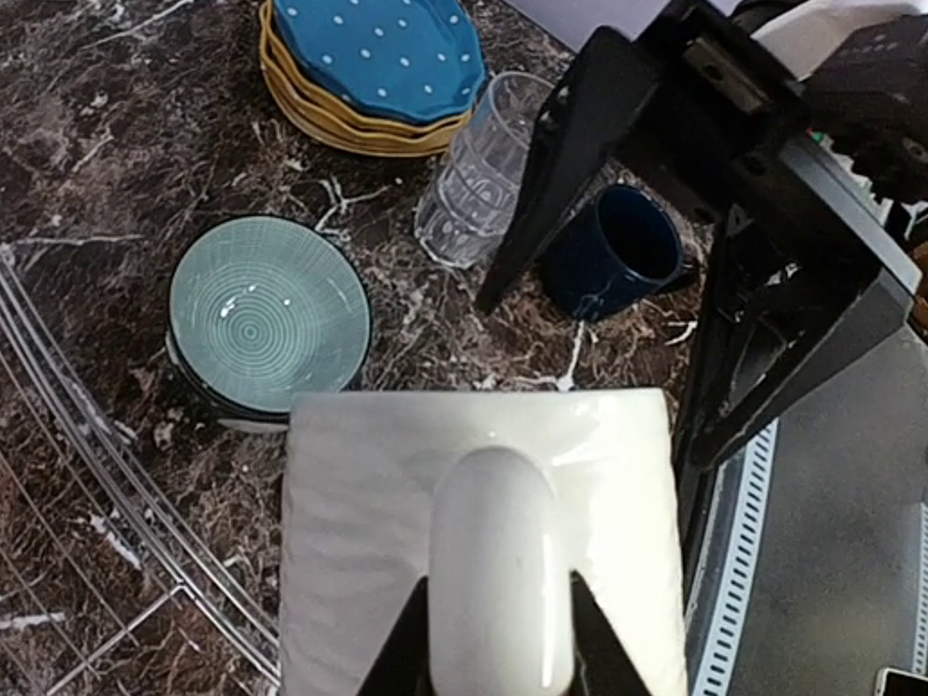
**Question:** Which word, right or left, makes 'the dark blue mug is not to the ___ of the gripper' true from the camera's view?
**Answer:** left

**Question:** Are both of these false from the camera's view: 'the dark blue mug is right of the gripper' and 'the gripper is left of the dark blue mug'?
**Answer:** no

